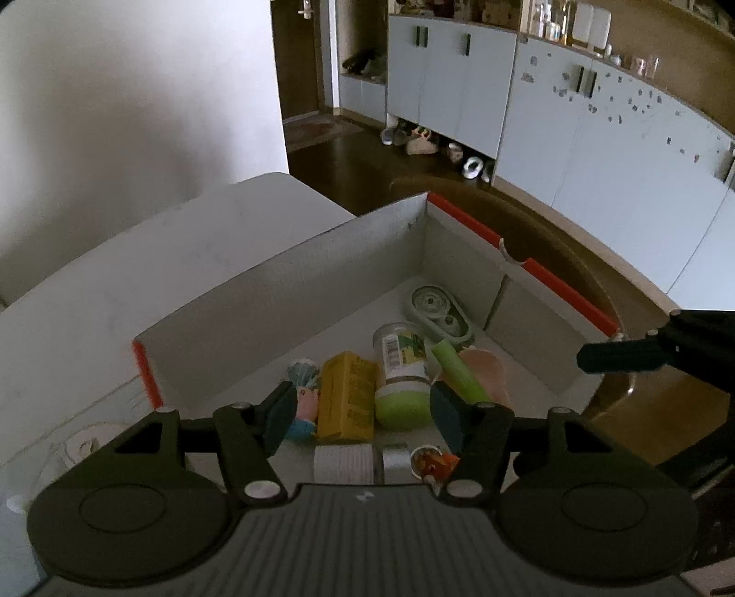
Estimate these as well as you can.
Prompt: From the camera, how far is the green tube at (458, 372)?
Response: Roughly 25.3 centimeters from the viewpoint.

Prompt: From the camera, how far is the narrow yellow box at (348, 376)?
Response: Roughly 24.8 centimeters from the viewpoint.

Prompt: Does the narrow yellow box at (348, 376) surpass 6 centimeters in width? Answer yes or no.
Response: No

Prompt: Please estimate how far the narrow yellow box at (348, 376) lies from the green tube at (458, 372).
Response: 8.4 centimeters or so.

